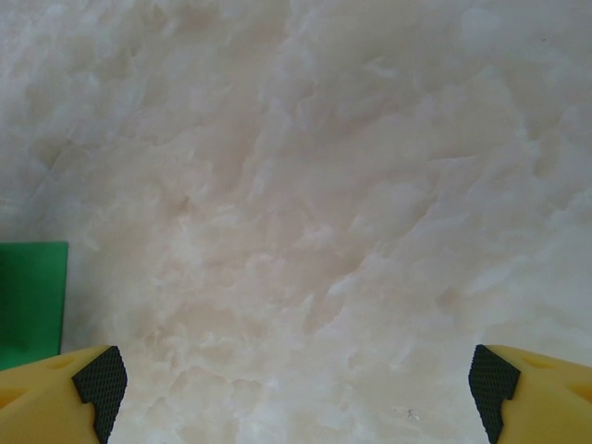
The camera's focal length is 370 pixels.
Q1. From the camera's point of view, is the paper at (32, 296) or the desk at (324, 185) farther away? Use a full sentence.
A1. Depth comparison of the desk at (324, 185) and the paper at (32, 296): the farther is the paper.

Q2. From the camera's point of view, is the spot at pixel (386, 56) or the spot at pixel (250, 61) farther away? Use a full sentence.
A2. Depth comparison of the spot at pixel (250, 61) and the spot at pixel (386, 56): the farther is the spot at pixel (250, 61).

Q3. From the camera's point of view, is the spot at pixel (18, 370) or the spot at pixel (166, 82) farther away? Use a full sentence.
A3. Depth comparison of the spot at pixel (166, 82) and the spot at pixel (18, 370): the farther is the spot at pixel (166, 82).

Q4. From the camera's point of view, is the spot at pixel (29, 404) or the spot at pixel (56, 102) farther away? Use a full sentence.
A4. Depth comparison of the spot at pixel (56, 102) and the spot at pixel (29, 404): the farther is the spot at pixel (56, 102).

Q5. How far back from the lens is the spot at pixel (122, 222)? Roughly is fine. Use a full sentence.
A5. In this image, the depth of the spot at pixel (122, 222) is roughly 10 inches.

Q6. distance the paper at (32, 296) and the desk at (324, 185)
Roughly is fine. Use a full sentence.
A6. The segment joining the paper at (32, 296) and the desk at (324, 185) has a length of 10 inches.

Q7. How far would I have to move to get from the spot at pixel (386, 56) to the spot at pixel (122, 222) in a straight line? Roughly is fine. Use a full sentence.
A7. The distance from the spot at pixel (386, 56) to the spot at pixel (122, 222) is 8 inches.

